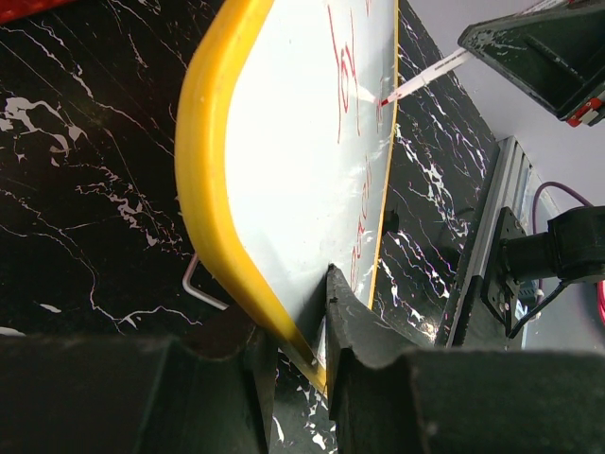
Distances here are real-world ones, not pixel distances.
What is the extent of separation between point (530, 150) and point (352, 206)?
2.347 ft

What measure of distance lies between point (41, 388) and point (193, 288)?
22.7cm

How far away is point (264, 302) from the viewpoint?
0.277 ft

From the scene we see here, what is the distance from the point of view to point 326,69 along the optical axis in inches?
4.80

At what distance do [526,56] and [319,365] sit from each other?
239mm

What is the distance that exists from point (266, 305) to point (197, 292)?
0.585 ft

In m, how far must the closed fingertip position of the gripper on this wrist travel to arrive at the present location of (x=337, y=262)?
0.02

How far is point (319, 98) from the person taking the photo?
0.389 feet

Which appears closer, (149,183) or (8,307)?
(8,307)

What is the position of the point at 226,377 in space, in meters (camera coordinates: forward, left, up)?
(0.047, 0.010, -0.019)

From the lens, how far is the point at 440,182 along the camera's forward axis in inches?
19.63

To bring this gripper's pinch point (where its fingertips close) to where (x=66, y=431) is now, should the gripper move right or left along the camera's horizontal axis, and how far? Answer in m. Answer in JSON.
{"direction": "left", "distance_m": 0.017}

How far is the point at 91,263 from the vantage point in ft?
0.71

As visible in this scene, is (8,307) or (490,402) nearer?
(490,402)

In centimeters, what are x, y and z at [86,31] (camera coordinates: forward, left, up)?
(25.0, 14.9, 13.7)

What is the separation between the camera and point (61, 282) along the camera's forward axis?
204mm

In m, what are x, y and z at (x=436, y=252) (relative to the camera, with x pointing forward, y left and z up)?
(0.446, -0.160, -0.026)

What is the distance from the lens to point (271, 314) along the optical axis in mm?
89

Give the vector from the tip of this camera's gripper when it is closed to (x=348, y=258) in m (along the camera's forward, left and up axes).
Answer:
(0.042, -0.025, 0.005)

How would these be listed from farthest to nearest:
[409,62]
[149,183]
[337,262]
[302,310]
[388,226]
[409,62] > [388,226] > [149,183] > [337,262] > [302,310]

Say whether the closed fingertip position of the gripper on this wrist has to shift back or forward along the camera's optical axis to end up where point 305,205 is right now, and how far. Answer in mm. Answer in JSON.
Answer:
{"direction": "back", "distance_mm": 35}

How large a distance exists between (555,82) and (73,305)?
32.6cm

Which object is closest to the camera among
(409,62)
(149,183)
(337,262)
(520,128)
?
(337,262)

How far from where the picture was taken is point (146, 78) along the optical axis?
0.881 feet

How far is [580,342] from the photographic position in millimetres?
655

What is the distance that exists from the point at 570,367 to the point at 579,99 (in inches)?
10.58

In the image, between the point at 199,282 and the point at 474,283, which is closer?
the point at 199,282
